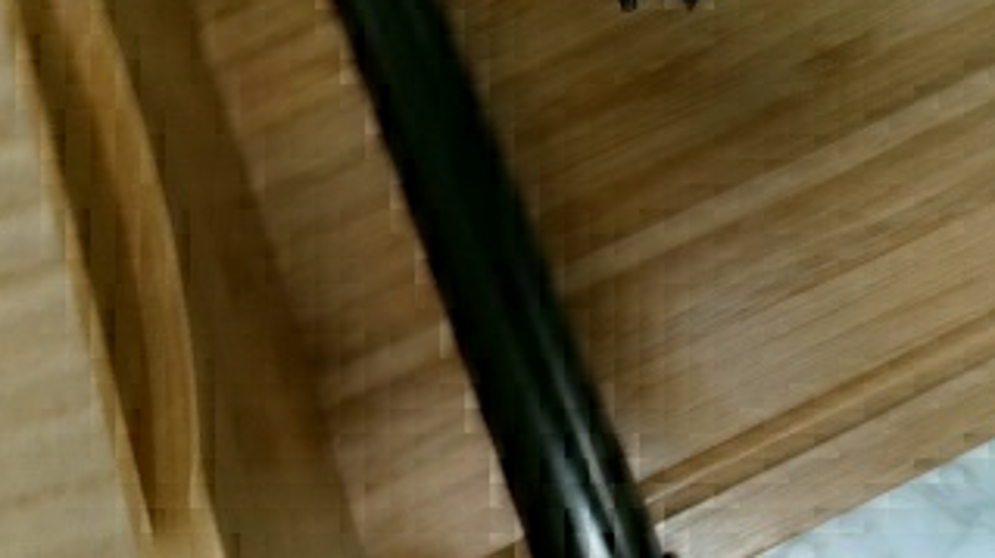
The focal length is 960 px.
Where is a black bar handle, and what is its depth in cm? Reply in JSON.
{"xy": [578, 503], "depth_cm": 16.7}
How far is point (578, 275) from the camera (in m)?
0.240
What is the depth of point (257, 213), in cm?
24.5
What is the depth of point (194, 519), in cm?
13.8
